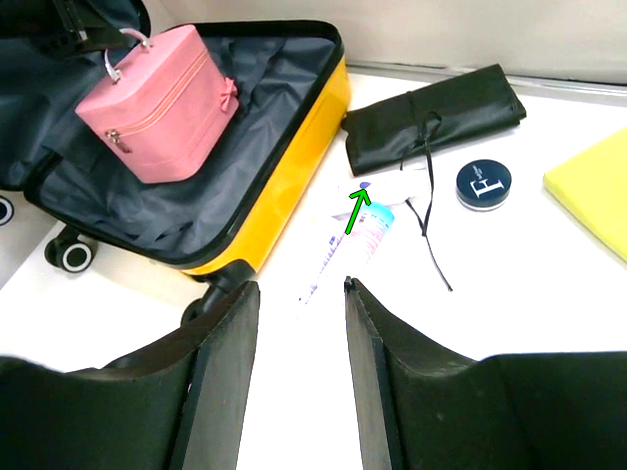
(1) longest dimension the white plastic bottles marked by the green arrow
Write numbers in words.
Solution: sixteen centimetres
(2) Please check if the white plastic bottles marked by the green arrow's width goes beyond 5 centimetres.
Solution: no
